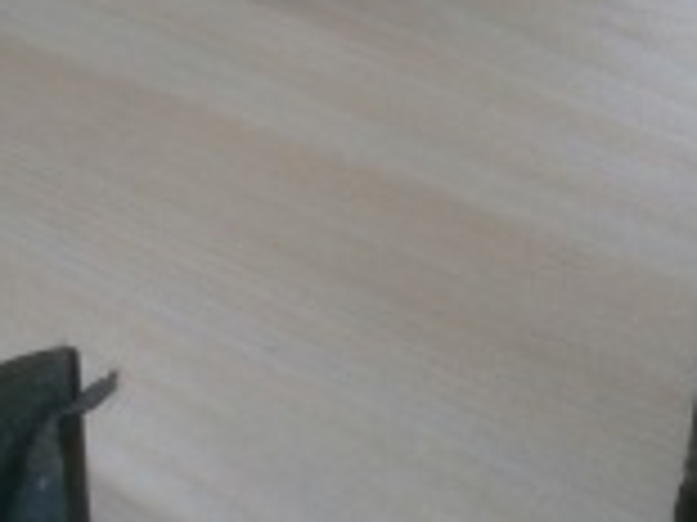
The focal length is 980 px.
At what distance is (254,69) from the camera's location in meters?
0.230

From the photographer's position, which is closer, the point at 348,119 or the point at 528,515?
the point at 528,515

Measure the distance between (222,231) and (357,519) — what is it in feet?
0.227

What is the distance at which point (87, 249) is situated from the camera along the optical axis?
0.646 ft

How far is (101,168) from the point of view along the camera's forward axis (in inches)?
8.35

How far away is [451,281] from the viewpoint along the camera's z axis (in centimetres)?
18.7

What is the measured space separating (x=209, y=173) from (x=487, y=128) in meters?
0.060

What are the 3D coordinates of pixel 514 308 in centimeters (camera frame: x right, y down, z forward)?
(3.0, 0.9, 18.3)

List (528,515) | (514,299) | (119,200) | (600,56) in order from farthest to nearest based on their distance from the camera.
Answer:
(600,56)
(119,200)
(514,299)
(528,515)

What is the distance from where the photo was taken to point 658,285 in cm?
18.4

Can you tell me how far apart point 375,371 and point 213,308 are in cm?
3.4

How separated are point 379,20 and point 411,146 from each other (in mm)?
44

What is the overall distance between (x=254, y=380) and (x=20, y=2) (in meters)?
0.135

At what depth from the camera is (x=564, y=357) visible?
0.575 feet

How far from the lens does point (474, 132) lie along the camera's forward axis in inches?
8.39

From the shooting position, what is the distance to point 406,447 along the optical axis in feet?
0.542

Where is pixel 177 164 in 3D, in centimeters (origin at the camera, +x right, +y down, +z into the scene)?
(-3.7, -2.0, 21.1)

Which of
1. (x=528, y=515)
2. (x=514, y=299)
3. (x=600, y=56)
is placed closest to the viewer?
(x=528, y=515)

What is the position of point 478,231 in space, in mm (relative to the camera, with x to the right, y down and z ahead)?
(25, -5, 195)

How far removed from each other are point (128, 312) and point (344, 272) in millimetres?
42

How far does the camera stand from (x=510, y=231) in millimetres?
195

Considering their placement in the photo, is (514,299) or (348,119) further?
(348,119)

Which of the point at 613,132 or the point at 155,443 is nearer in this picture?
the point at 155,443
